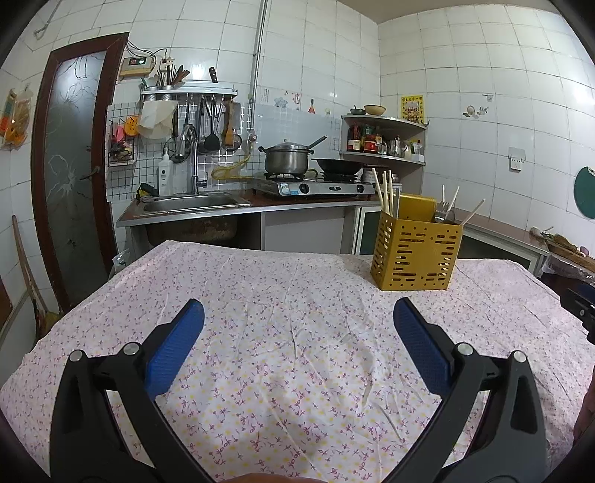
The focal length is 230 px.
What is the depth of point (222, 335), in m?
0.247
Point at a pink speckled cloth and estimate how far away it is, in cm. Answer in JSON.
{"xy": [298, 378], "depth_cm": 19.9}
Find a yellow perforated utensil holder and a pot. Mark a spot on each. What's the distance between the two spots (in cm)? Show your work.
Yellow perforated utensil holder: at (414, 253), depth ~ 35.5 cm
Pot: at (286, 158), depth ~ 116.5 cm
Difference across the image ~ 51.5 cm
Depth difference = 116.5 - 35.5 = 81.0 cm
Straight-line distance = sqrt(difference across the image**2 + depth difference**2) = sqrt(51.5**2 + 81.0**2) = 96.0 cm
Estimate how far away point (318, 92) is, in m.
1.545
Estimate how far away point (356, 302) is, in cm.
33.0
